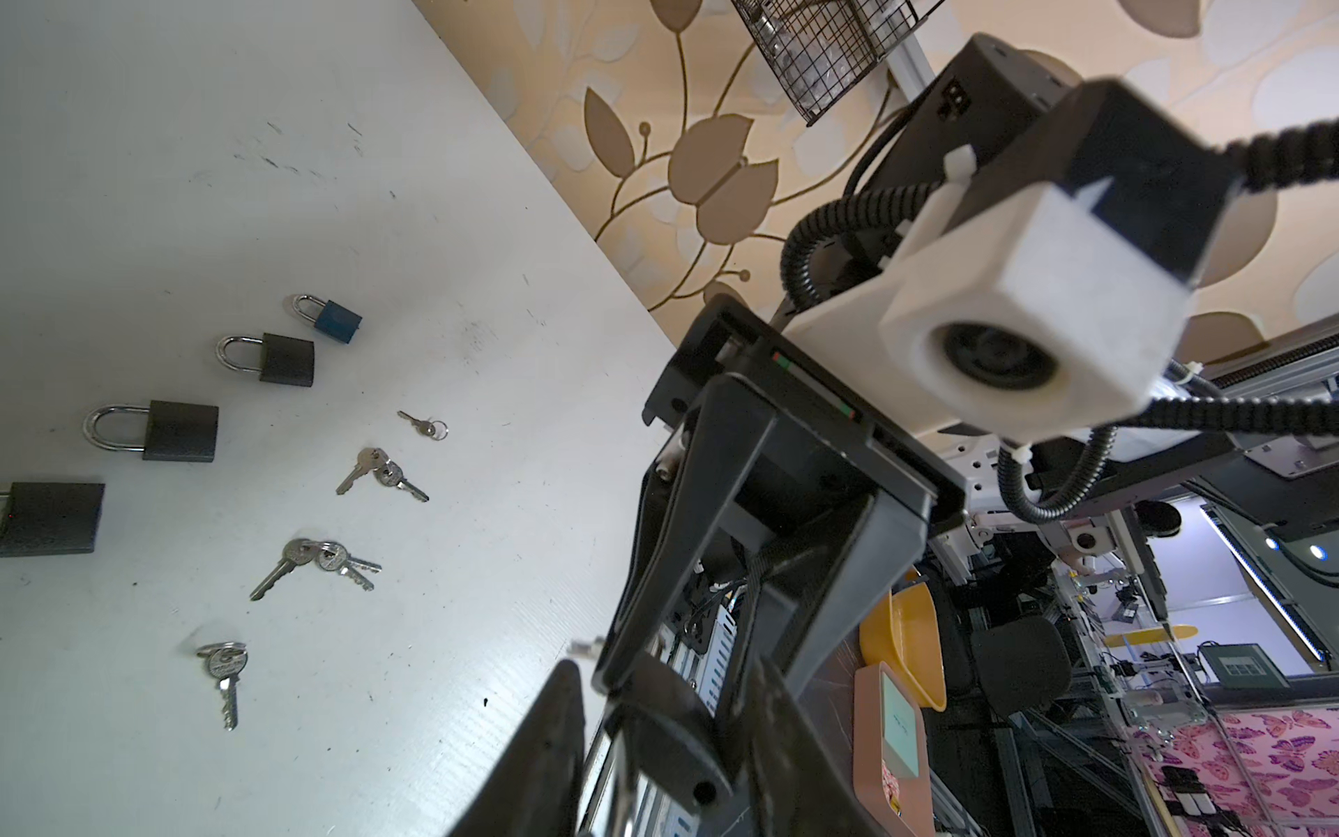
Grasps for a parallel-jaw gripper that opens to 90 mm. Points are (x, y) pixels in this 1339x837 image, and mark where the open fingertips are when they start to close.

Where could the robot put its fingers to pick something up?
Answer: [[236, 356], [329, 370]]

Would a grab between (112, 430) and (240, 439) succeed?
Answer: Yes

